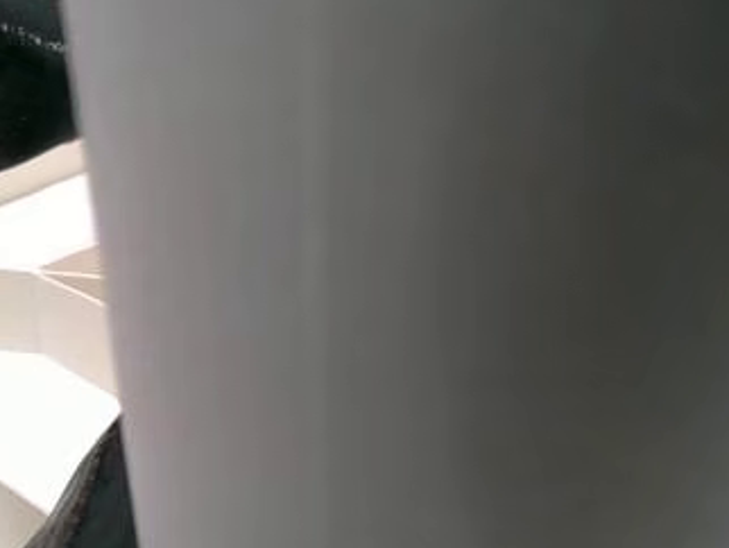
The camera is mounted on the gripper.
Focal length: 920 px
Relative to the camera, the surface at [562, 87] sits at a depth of 0.04 metres.
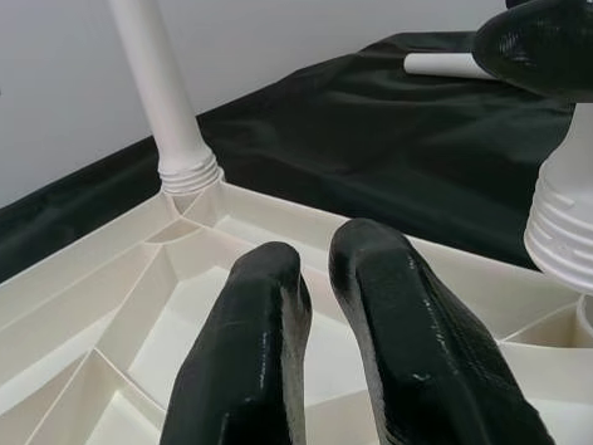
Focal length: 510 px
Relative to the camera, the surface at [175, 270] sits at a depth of 0.35 metres.
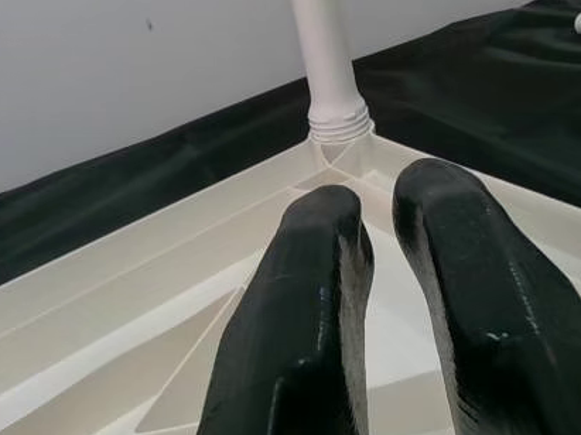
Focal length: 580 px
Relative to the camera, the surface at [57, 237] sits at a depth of 0.54 metres.
